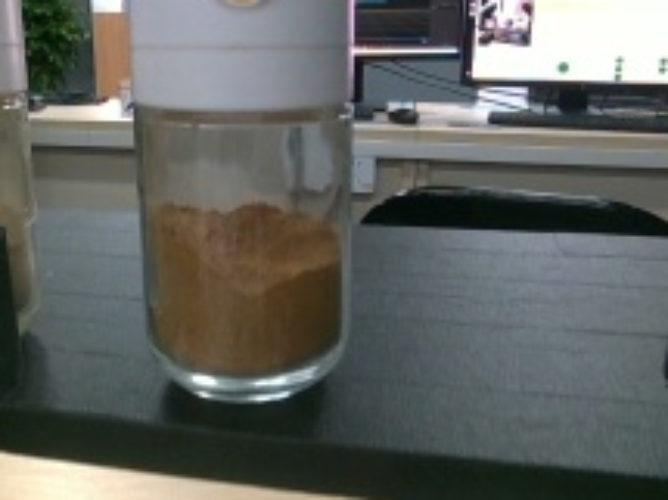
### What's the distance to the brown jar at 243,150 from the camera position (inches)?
About 6.2 in.

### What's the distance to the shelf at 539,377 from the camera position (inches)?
About 8.2 in.

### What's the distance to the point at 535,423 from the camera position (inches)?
About 7.2 in.

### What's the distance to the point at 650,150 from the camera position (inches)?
About 57.6 in.

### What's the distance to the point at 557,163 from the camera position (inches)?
About 58.8 in.

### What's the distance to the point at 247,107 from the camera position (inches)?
About 6.0 in.

